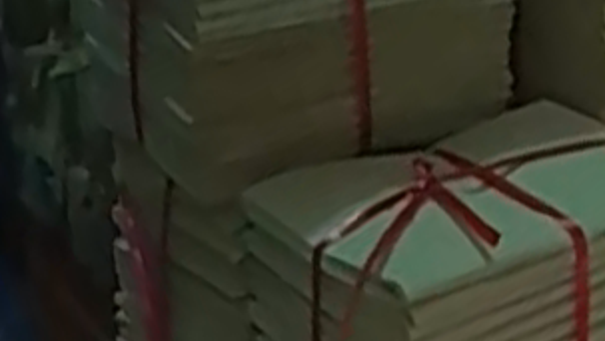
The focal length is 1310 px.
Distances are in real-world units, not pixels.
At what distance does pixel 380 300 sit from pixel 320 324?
0.197ft

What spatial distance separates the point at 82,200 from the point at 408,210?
135.0cm

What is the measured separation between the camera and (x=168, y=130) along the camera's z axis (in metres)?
0.556

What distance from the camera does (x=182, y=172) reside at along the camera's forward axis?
564mm

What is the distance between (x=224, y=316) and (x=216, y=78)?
0.109 metres

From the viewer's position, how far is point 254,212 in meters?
0.537

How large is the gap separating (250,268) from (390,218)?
0.084 metres

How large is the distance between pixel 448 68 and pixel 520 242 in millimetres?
139

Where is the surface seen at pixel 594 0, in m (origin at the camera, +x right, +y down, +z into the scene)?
(0.125, -0.072, 0.556)

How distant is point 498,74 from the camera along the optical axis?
1.918 ft

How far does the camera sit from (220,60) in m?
0.521

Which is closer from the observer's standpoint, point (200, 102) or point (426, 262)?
point (426, 262)

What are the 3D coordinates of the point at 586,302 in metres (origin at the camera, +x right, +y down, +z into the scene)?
(0.102, 0.047, 0.474)

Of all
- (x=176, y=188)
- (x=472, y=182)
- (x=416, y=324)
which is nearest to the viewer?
(x=416, y=324)

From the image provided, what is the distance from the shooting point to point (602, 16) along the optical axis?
559 mm

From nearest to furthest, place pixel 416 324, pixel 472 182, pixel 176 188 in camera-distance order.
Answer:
pixel 416 324
pixel 472 182
pixel 176 188

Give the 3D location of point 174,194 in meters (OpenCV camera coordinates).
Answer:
(-0.055, 0.010, 0.570)

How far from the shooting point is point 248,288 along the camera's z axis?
55.0cm

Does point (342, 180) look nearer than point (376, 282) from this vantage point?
No

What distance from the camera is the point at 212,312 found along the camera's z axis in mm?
576

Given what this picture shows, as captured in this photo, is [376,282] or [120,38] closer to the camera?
[376,282]

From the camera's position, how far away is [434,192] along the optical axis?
49.3 cm

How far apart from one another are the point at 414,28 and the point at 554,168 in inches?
3.49
